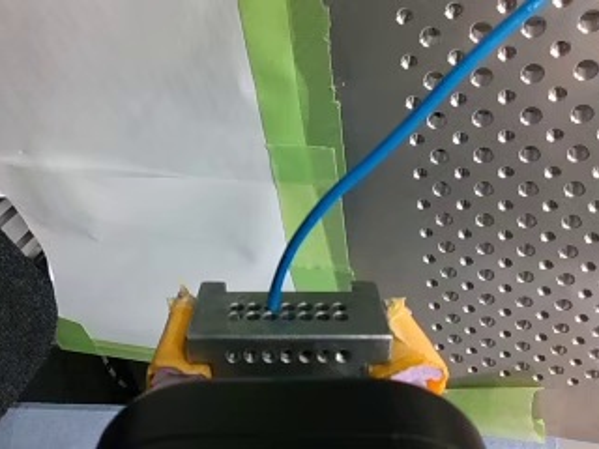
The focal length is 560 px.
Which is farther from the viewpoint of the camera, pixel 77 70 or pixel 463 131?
pixel 77 70

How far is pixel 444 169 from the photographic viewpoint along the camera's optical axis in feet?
0.94

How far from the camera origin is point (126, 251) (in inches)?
17.06

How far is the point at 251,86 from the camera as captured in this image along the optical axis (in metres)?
0.29

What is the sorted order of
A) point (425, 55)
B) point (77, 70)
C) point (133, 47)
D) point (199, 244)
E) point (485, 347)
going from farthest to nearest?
point (199, 244) > point (485, 347) > point (77, 70) > point (133, 47) > point (425, 55)

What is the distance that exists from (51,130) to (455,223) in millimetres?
269

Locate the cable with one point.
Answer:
(365,159)

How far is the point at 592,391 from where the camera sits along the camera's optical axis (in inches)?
14.25

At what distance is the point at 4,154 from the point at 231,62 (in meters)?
0.23

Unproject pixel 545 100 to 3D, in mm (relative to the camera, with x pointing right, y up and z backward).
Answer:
(106, 53, -249)

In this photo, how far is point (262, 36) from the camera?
26.9 centimetres

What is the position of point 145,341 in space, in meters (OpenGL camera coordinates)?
(-0.141, -0.107, -0.506)

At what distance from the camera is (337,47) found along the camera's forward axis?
0.26 m

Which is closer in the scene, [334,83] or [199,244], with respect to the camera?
[334,83]

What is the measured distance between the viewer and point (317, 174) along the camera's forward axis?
0.31 meters

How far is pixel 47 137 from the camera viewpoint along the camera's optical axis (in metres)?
0.39

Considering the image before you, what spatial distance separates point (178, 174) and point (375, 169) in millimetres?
129

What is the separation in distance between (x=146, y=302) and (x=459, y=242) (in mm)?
269
